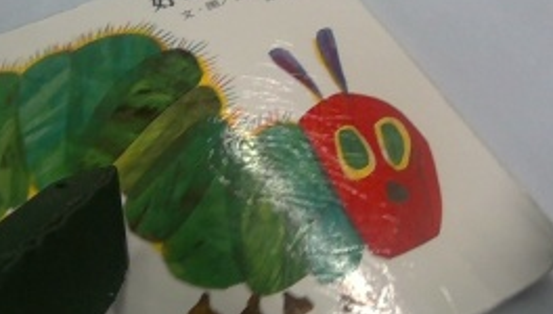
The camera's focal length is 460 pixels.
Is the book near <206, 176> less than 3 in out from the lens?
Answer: Nope.
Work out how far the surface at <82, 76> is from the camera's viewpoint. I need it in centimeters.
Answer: 11.7 cm.
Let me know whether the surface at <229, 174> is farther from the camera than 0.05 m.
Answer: Yep.
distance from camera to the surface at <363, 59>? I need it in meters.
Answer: 0.113 m.
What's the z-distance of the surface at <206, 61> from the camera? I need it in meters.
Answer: 0.116 m.
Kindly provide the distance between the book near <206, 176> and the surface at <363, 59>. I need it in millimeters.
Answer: 49 mm.
